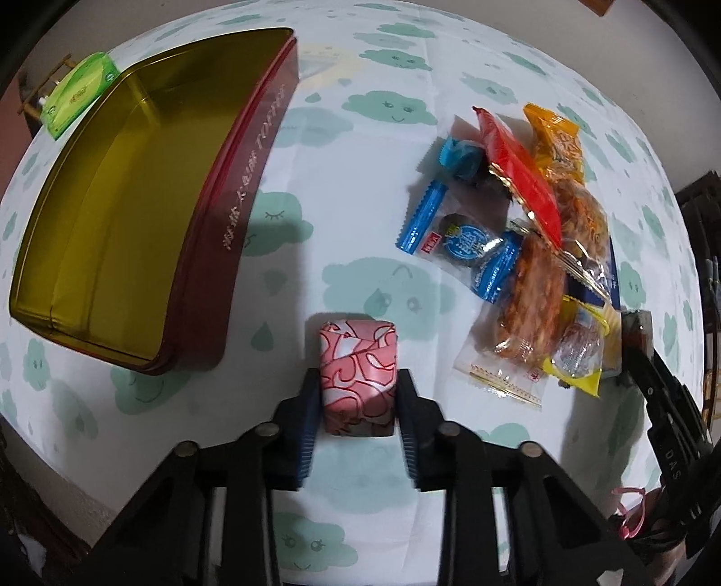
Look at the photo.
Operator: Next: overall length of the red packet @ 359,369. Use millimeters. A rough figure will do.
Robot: roughly 49 mm
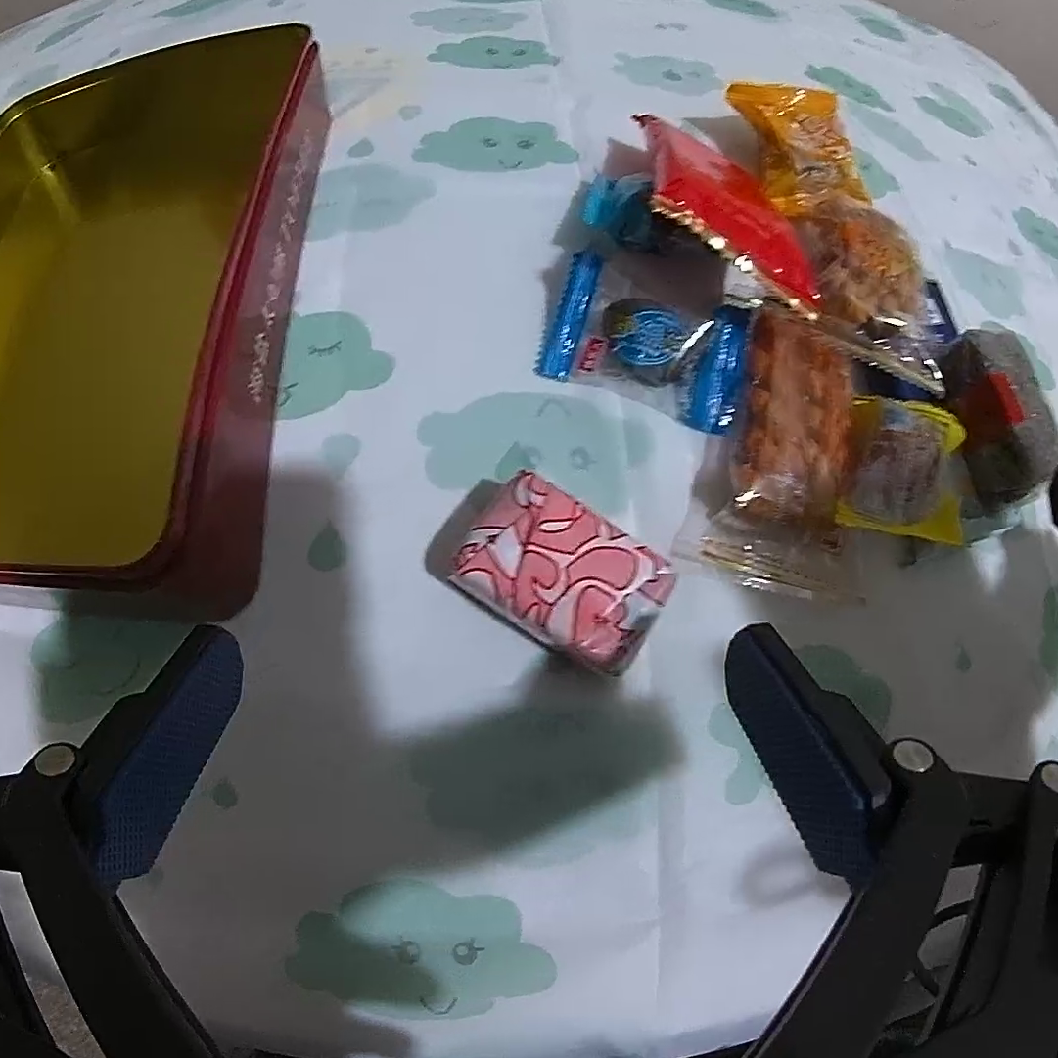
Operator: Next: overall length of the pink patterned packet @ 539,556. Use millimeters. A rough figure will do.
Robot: roughly 50 mm
